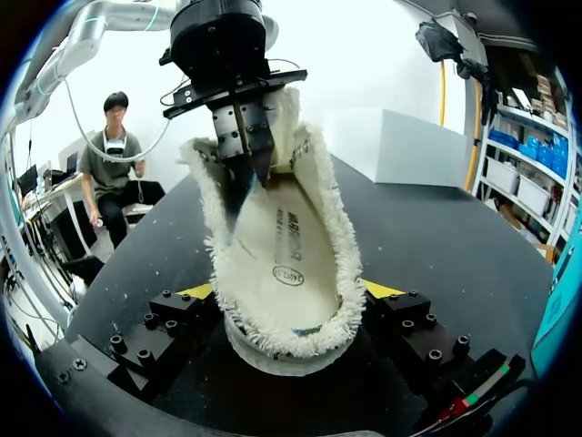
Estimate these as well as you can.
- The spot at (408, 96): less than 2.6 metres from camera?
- yes
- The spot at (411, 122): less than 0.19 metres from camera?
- no
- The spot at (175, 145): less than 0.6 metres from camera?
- no
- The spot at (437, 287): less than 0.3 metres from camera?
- yes
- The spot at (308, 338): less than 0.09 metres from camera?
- yes
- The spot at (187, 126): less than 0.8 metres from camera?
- no
